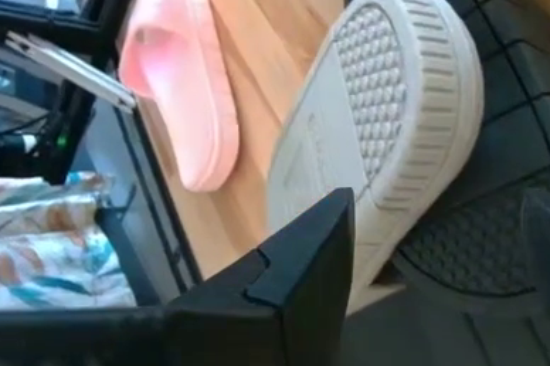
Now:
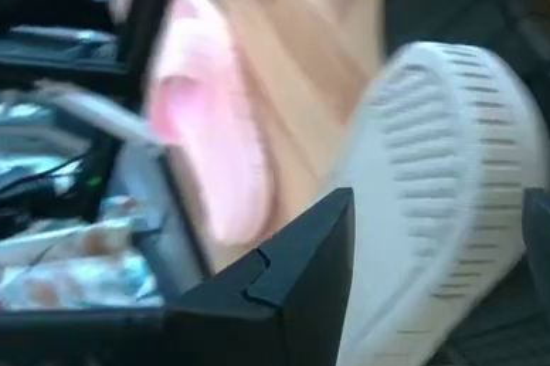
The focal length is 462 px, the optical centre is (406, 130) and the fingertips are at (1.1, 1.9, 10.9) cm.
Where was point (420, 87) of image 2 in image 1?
[374, 23]
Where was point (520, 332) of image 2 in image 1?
[454, 232]
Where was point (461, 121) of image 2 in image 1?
[408, 53]
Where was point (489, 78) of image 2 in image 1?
[434, 16]
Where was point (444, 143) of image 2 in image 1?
[393, 74]
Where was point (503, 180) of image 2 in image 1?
[442, 106]
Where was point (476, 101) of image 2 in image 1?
[422, 36]
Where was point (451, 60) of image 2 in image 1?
out of view
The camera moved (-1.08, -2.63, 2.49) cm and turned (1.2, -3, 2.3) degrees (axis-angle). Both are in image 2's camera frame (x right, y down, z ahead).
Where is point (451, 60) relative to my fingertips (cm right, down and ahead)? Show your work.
Match in image 1: out of view, so can't triangulate
Estimated depth ≈ 14.4 cm
Right of the camera = (x − centre x) × depth ÷ focal length = (451 − 406) × 14.4 ÷ 462 = 1.4 cm
Down from the camera = (y − centre y) × depth ÷ focal length = (60 − 130) × 14.4 ÷ 462 = -2.2 cm
Offset = (right, down, depth) − fingertips = (1.4, -2.2, 14.4) − (1.1, 1.9, 10.9) = (0.3, -4.1, 3.5) cm
Would the fingertips close on that exact spot? no
